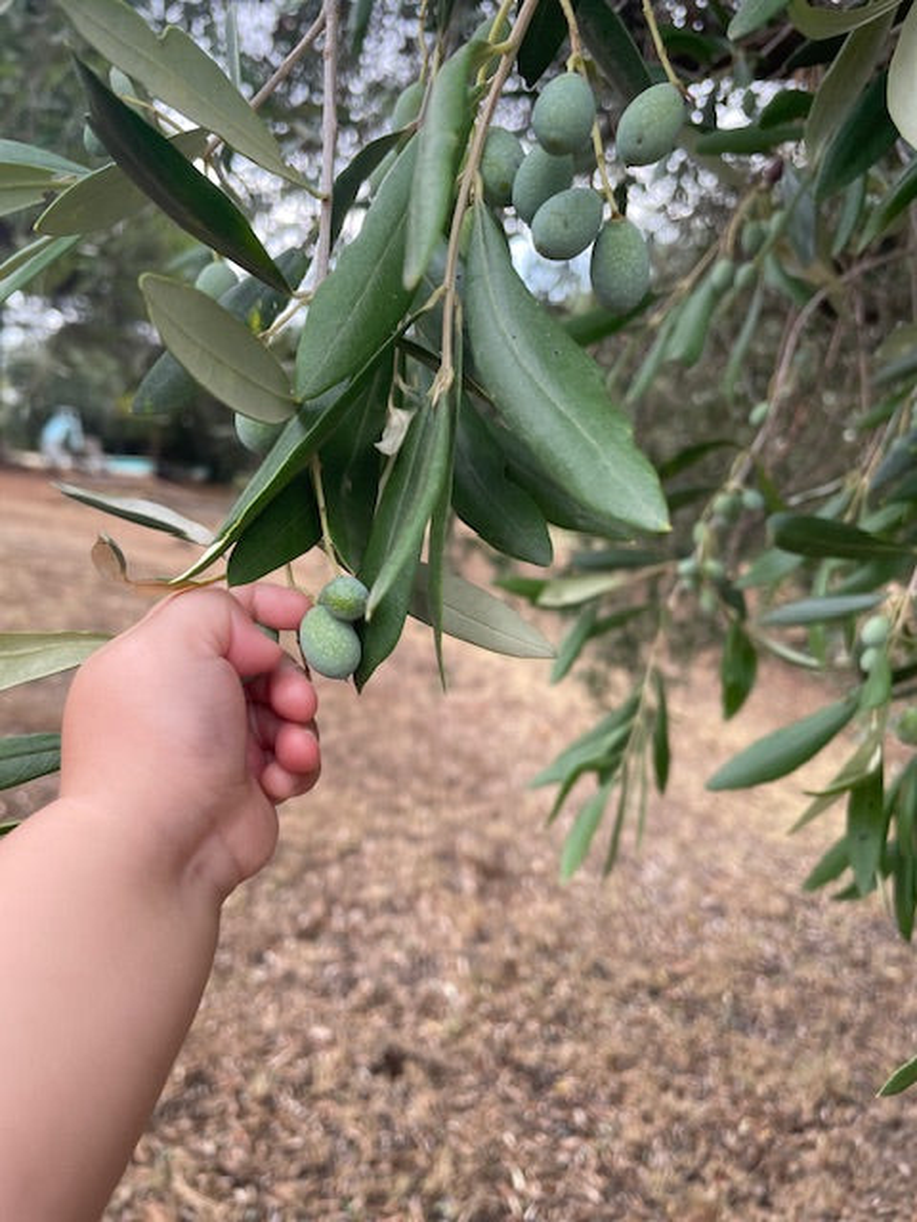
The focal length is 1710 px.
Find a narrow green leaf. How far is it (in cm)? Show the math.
Location: (553, 392)
Endpoints: (476, 205), (648, 529)
Span in pixels = sqrt((648 - 476)**2 + (529 - 205)**2) = 367 px
Physical span ~ 6.8 cm
Distance = focal length * physical span / span in pixels = 1710 * 6.8 / 367 = 31.7 cm
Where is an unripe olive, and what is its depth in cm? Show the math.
Location: (619, 266)
Endpoints: (619, 220), (619, 312)
Span in pixels = 312 - 220 = 92 px
Physical span ~ 1.8 cm
Distance = focal length * physical span / span in pixels = 1710 * 1.8 / 92 = 33.5 cm
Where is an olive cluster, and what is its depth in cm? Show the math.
Location: (570, 201)
Endpoints: (568, 71), (606, 308)
Span in pixels = sqrt((606 - 568)**2 + (308 - 71)**2) = 240 px
Physical span ~ 4.7 cm
Distance = focal length * physical span / span in pixels = 1710 * 4.7 / 240 = 33.5 cm
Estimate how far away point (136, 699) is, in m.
0.358
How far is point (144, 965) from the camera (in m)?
0.349
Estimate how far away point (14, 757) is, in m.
0.380
